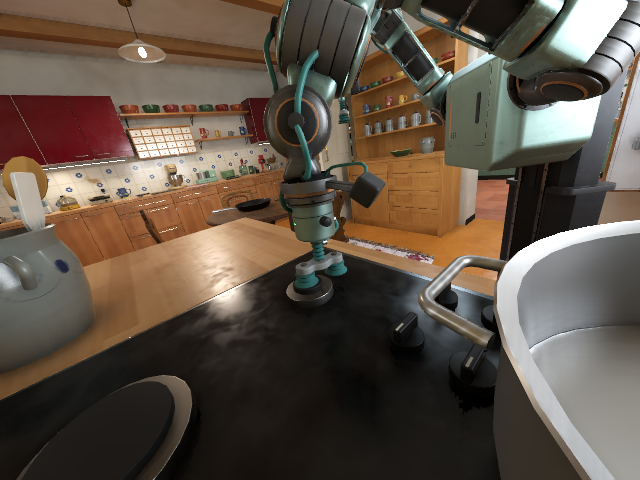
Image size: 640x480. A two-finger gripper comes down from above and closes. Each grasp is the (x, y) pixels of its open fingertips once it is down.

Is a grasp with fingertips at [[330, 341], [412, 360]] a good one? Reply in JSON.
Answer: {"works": false, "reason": "slips"}

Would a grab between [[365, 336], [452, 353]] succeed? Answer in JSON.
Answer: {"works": true}

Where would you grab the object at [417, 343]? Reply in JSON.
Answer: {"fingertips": [[377, 335], [438, 342]]}

